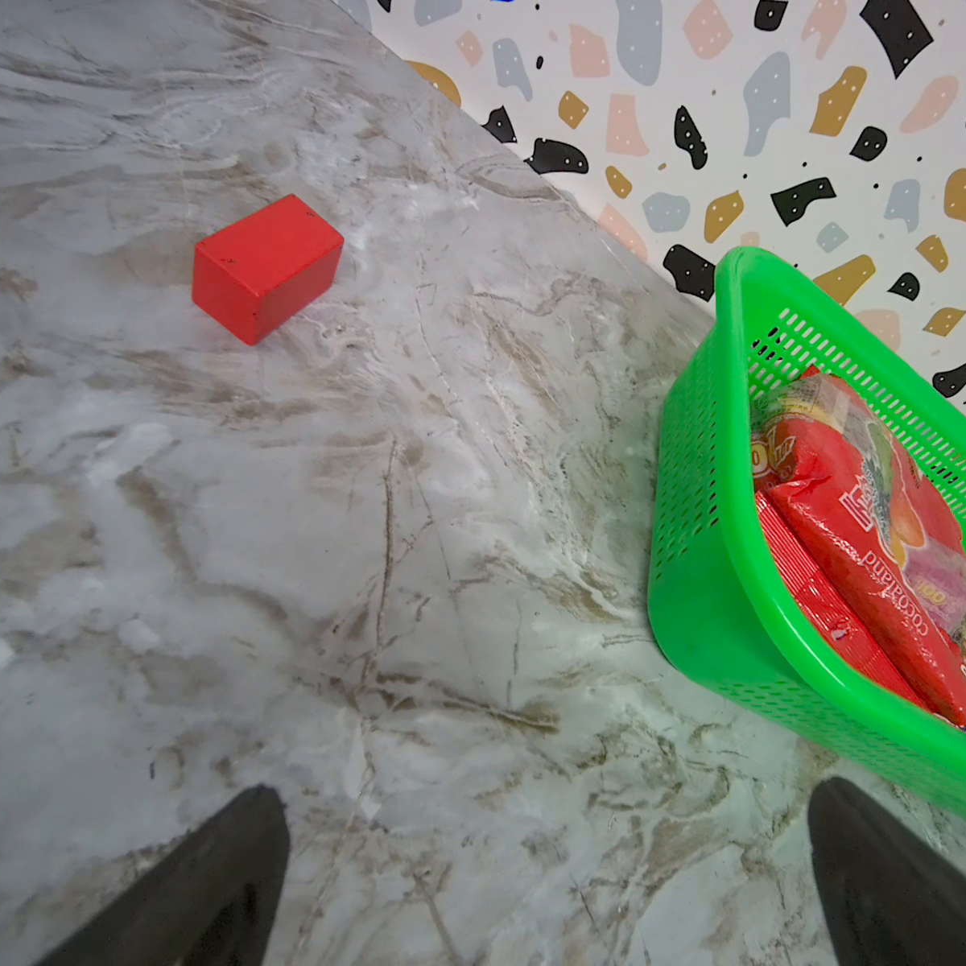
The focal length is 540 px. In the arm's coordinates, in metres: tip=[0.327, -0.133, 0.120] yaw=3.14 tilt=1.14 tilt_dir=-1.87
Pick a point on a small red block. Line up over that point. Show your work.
Small red block: at (266, 268)
Spot straight below the gripper: (364, 843)
Gap right in the image ≈ -0.079 m
Gap up in the image ≈ 0.178 m
Image right, in the arm's axes = (cos(yaw), sin(yaw)) = (cos(3.14), sin(3.14)) = (-1.000, 0.002)
Image up, in the arm's axes = (-sin(yaw), cos(yaw)) = (-0.002, -1.000)
Move = gap right × image right + gap up × image up = -0.079 × (-1.000, 0.002) + 0.178 × (-0.002, -1.000) = (0.079, -0.178) m
Goal = tip + move = (0.327, -0.133) + (0.079, -0.178) = (0.406, -0.311) m
Length of the move = √(0.079² + (-0.178)²) = 0.195 m
Lined up before the move (within 0.02 m)? 0.195 ≥ 0.02, so no
